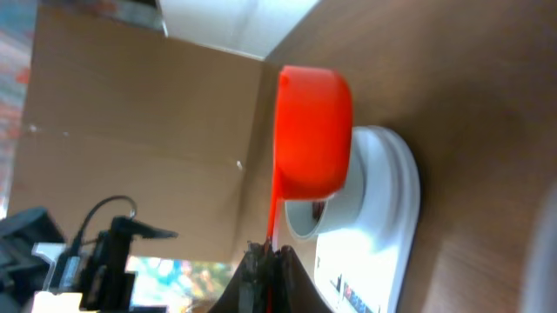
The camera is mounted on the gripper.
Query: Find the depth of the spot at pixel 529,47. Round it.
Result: 0.20 m.
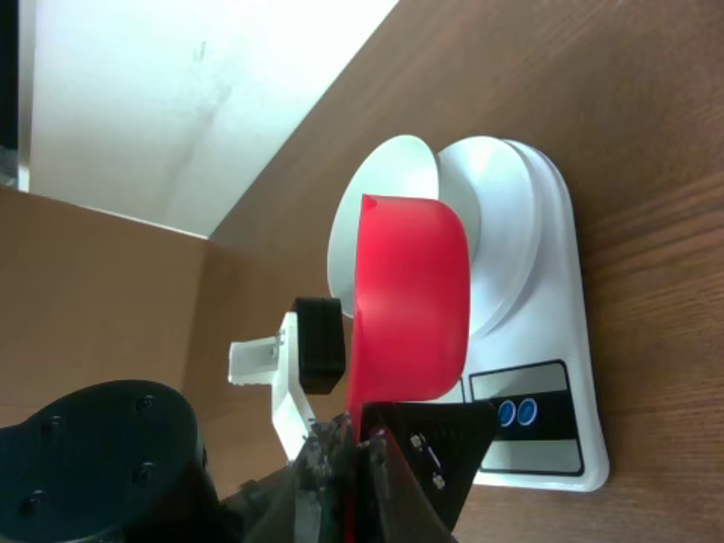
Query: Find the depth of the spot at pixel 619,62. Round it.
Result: 0.29 m.
